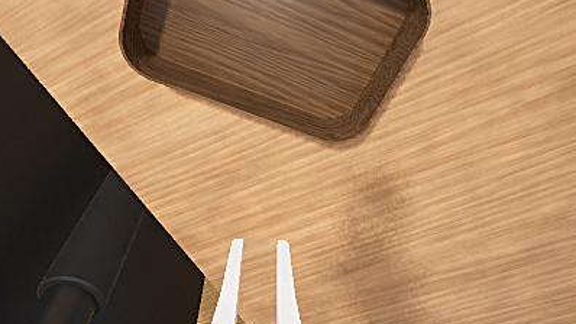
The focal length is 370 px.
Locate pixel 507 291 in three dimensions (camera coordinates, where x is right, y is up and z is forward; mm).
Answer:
(303, -179, 546)

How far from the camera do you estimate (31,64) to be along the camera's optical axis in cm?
33.4

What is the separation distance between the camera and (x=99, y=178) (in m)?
0.791

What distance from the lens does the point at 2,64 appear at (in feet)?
2.141

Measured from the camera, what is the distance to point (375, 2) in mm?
318

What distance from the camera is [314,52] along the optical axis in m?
0.340

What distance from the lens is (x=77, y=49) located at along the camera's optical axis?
1.079 ft

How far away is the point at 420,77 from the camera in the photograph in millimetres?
362

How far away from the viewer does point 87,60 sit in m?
0.335

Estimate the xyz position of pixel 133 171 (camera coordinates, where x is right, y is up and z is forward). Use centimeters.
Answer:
(-17.2, -1.0, 40.6)
